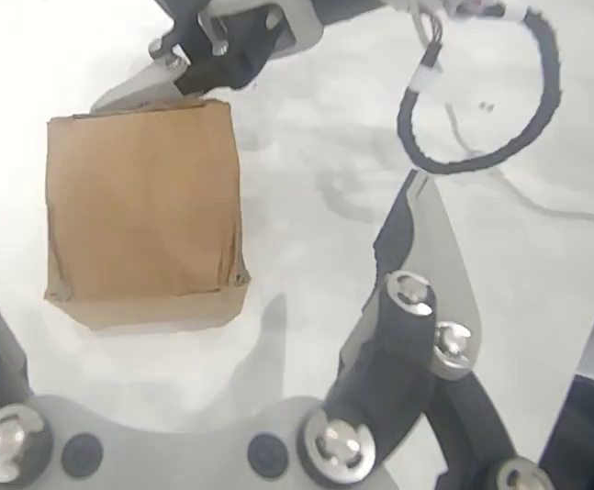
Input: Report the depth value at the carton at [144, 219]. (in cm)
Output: around 16.3 cm
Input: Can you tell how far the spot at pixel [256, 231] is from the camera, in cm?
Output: around 25.8 cm
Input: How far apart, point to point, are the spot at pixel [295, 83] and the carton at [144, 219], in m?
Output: around 0.175 m
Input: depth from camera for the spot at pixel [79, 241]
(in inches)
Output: around 6.2 in
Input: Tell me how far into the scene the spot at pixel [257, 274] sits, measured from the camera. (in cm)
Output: around 25.1 cm
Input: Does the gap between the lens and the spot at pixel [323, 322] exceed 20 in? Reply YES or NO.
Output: NO
